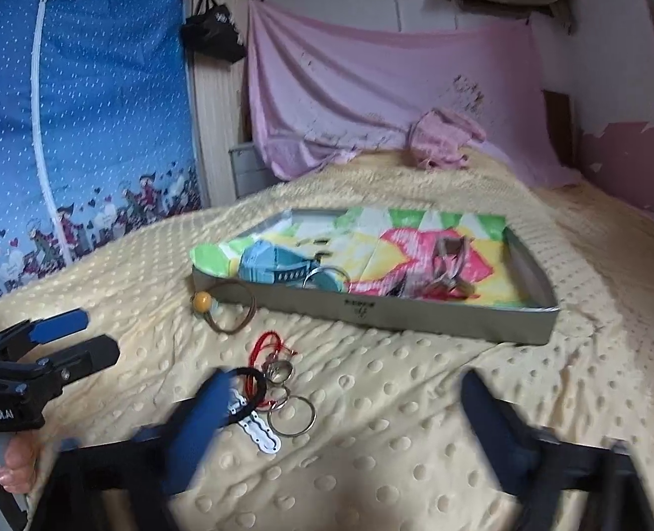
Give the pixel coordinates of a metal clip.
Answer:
(447, 260)

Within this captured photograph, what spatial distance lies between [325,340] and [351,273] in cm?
11.6

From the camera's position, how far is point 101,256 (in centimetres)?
38.3

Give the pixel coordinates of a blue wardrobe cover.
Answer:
[66, 126]

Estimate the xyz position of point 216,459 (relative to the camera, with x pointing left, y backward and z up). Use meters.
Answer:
(0.065, -0.142, -0.110)

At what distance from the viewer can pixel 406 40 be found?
1.368 meters

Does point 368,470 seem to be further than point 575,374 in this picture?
No

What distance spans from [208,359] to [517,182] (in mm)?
1046

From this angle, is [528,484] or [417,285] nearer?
[528,484]

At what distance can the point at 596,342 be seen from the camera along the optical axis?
0.586 ft

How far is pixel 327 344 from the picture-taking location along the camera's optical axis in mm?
230

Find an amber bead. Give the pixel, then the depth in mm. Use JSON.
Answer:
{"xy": [200, 301], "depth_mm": 256}

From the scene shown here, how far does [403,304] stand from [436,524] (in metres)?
0.154

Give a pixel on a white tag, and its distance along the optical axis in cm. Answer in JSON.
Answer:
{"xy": [258, 432], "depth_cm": 16.1}

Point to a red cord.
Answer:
[268, 342]

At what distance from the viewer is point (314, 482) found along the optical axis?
0.122 metres

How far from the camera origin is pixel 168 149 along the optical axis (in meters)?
1.049

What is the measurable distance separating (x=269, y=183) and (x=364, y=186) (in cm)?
85.6

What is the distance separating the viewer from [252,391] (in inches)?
7.50

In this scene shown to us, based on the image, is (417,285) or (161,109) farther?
(161,109)

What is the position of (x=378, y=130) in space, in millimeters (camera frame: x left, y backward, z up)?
(-240, -1354, 650)

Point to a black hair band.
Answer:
(253, 379)

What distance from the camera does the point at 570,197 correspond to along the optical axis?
923mm
